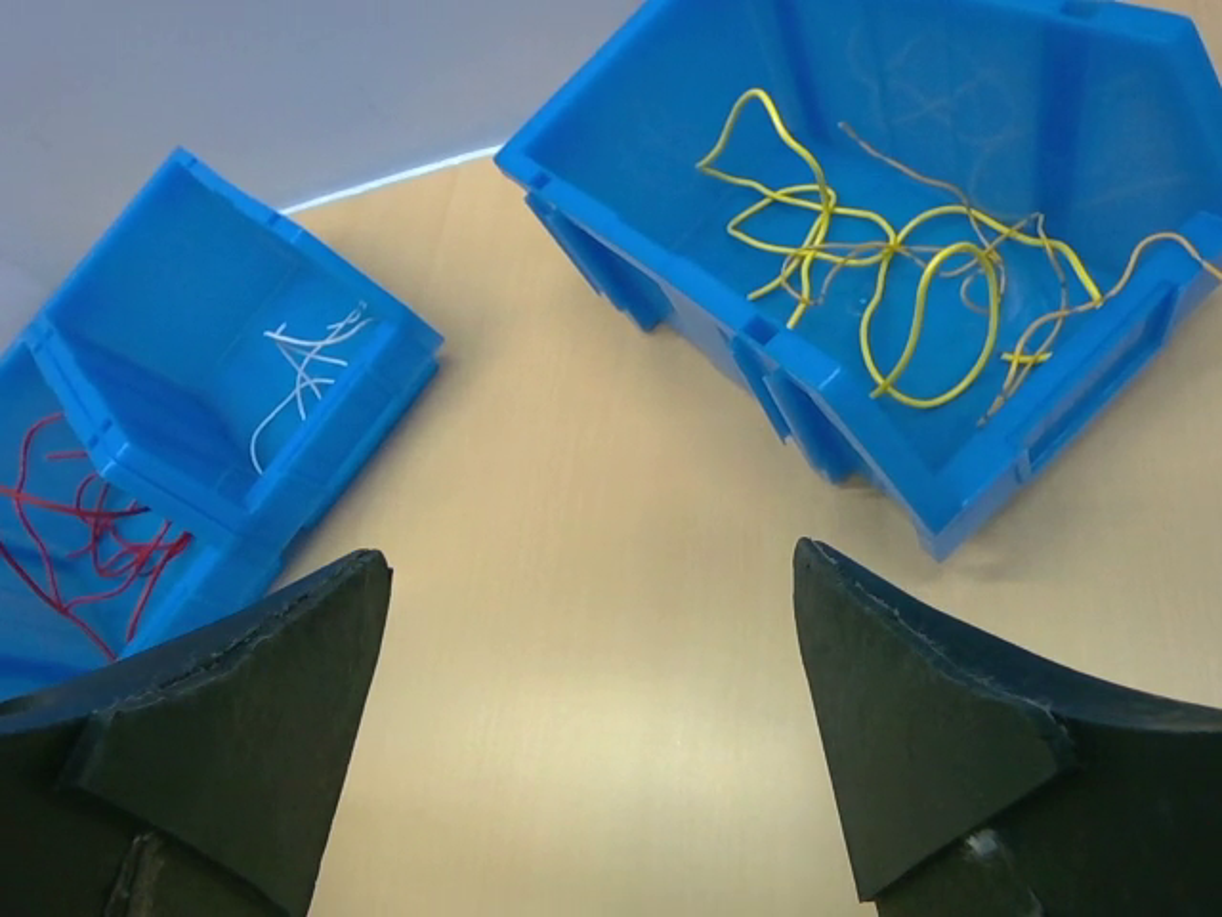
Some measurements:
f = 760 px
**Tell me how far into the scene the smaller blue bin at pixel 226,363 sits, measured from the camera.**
approximately 564 millimeters

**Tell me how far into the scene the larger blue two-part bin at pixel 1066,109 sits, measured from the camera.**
approximately 262 millimeters

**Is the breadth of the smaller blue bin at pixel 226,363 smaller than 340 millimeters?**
yep

